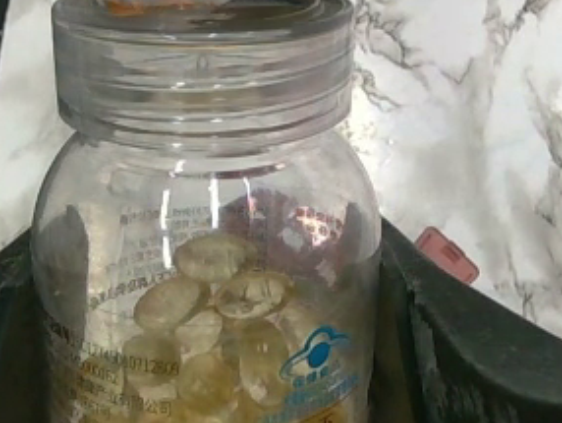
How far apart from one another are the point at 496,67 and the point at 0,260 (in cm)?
34.4

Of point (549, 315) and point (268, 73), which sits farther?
point (549, 315)

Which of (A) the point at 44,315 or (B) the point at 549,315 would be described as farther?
(B) the point at 549,315

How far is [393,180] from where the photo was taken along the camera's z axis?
390 millimetres

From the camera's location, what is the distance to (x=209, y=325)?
0.094 metres

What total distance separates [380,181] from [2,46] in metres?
0.220

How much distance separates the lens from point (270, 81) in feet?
0.285

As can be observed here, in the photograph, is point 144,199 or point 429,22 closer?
point 144,199

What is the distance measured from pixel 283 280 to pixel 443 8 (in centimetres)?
35.9

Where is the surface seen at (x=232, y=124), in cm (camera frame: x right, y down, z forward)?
(-0.6, -1.0, 8.8)

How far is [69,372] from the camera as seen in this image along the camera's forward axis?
102 mm

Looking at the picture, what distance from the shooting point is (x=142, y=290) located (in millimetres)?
94

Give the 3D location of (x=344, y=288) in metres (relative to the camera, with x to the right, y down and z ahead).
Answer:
(0.008, 0.010, 0.102)

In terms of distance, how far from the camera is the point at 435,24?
41.9 cm

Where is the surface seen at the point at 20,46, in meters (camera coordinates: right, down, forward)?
(-0.145, -0.091, 0.416)

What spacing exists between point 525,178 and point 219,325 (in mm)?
325

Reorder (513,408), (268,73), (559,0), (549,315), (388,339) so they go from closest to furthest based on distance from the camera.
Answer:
(513,408)
(268,73)
(388,339)
(549,315)
(559,0)

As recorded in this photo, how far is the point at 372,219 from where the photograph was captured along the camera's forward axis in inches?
4.37

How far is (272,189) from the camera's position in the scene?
0.094 m

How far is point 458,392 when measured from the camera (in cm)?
7.8

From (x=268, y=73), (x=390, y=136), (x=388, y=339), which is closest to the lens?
(x=268, y=73)

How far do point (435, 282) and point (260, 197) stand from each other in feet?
0.095
